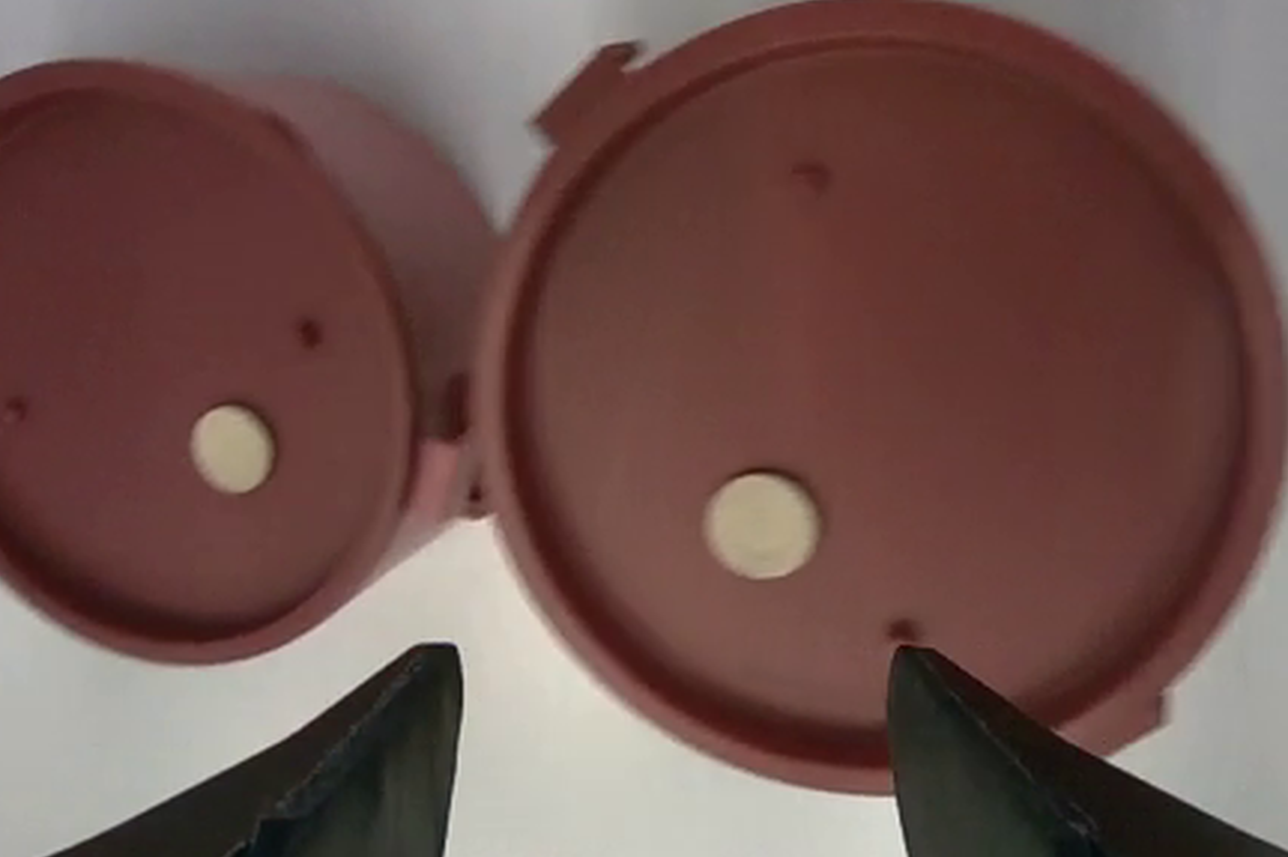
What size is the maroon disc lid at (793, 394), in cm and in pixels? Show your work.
Real size ≈ 14.1 cm
Endpoints: (482, 394), (1286, 394)
Size in the image = 1286 − 482 = 804 px
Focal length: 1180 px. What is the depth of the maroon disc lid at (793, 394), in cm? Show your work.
Depth = focal length × real size ÷ size in the image = 1180 × 14.1 ÷ 804 = 20.7 cm
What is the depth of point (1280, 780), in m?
0.311
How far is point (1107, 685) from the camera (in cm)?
21.4
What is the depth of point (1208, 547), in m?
0.205
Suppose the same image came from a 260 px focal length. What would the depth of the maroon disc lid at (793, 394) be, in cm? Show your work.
Depth = focal length × real size ÷ size in the image = 260 × 14.1 ÷ 804 = 4.6 cm
